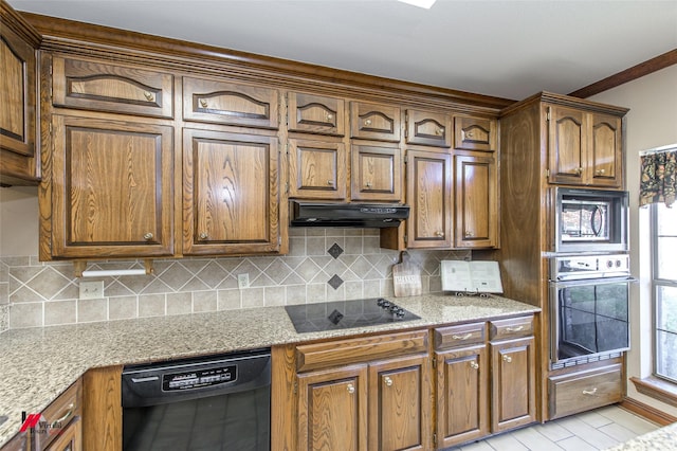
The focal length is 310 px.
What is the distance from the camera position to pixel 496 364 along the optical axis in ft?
6.66

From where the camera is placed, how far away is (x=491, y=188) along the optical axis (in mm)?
2410

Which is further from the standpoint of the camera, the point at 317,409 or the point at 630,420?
the point at 630,420

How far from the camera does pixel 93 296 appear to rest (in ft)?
5.99

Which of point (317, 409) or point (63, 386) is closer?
point (63, 386)

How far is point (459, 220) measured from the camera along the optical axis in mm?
2320

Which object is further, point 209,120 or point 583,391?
point 583,391

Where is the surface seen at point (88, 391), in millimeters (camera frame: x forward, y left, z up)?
(1321, 1077, -713)

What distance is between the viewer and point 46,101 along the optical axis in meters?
1.50

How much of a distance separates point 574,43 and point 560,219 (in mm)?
1109

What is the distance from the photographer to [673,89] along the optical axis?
2.07 metres

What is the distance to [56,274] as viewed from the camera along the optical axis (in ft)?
5.80

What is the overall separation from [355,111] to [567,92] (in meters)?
1.95

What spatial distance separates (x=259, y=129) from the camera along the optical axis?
1851 millimetres

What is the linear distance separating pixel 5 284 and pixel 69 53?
129cm

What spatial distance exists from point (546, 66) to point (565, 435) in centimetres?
254

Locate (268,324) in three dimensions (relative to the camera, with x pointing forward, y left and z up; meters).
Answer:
(1.80, 0.41, -0.58)

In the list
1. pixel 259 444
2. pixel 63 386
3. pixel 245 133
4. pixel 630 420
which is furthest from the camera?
pixel 630 420

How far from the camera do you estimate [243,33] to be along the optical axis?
176cm

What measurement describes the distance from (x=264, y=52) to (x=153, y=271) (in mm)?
1556

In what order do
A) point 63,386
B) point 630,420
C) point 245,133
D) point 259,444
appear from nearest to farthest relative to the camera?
point 63,386 → point 259,444 → point 245,133 → point 630,420

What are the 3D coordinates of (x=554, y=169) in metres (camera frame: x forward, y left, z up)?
(2.15, -1.51, 0.39)

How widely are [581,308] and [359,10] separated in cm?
241
